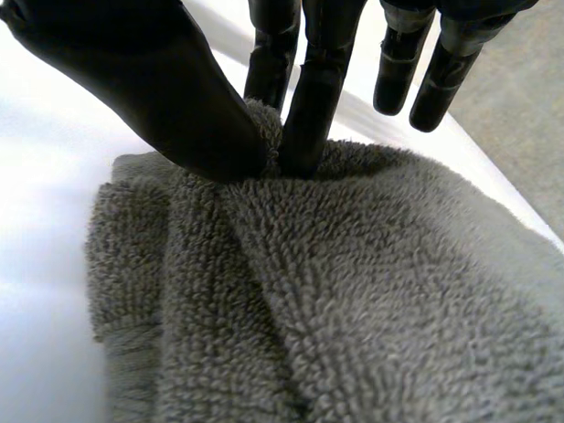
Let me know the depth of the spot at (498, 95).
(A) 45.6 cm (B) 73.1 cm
(B) 73.1 cm
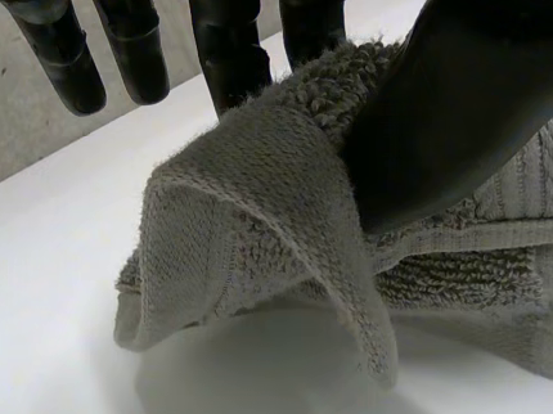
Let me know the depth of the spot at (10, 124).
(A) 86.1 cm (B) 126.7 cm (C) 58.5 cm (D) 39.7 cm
(C) 58.5 cm
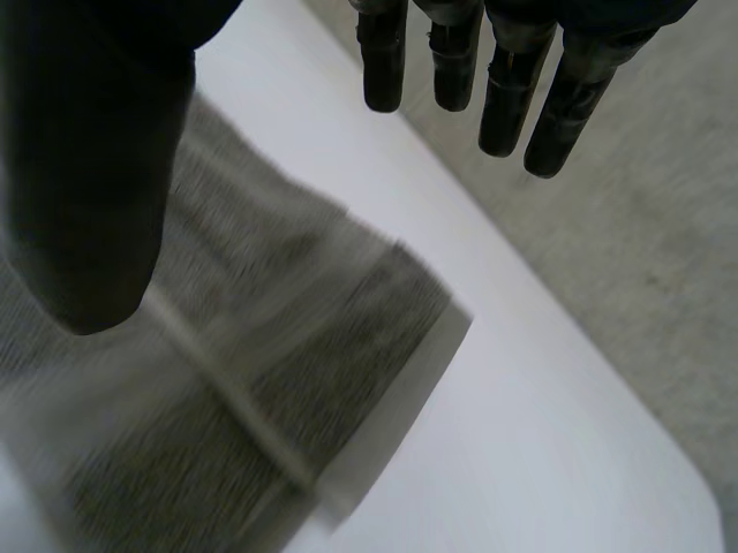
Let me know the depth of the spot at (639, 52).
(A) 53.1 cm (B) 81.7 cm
(A) 53.1 cm
